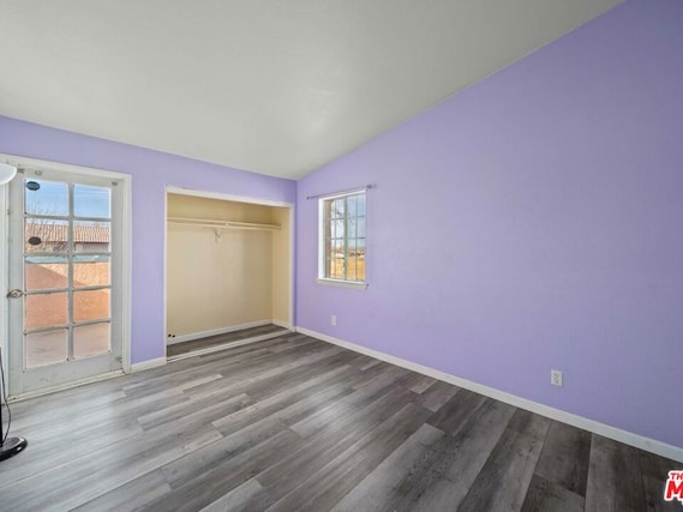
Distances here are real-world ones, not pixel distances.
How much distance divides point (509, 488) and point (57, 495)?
2469 mm

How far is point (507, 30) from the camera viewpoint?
2.14 metres

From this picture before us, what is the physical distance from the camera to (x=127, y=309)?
2.97 meters

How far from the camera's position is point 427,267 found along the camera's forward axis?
3.10 metres

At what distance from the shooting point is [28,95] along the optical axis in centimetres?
214

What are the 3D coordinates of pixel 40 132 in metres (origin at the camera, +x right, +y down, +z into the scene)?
(-2.67, -1.09, 2.50)

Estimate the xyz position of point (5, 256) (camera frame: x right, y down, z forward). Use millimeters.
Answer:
(-2830, 0, 2372)

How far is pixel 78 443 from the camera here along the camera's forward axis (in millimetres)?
1930

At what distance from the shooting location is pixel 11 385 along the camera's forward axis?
95.7 inches

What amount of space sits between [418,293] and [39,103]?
3752 millimetres

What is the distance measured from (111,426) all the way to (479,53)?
4.10 metres

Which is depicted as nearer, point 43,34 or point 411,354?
point 43,34

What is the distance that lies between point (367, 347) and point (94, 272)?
3.09 m

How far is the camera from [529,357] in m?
2.46

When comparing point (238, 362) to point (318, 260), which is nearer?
point (238, 362)

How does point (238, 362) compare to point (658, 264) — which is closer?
point (658, 264)

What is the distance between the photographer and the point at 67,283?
8.81ft

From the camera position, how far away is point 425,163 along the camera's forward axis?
123 inches

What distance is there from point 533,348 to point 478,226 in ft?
3.81

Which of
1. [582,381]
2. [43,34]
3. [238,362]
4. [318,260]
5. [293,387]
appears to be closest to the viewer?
[43,34]

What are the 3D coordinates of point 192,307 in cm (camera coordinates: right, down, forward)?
(-223, 77, 425)

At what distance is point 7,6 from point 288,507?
304 centimetres

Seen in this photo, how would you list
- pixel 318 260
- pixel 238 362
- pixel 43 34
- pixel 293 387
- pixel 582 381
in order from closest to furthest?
pixel 43 34, pixel 582 381, pixel 293 387, pixel 238 362, pixel 318 260
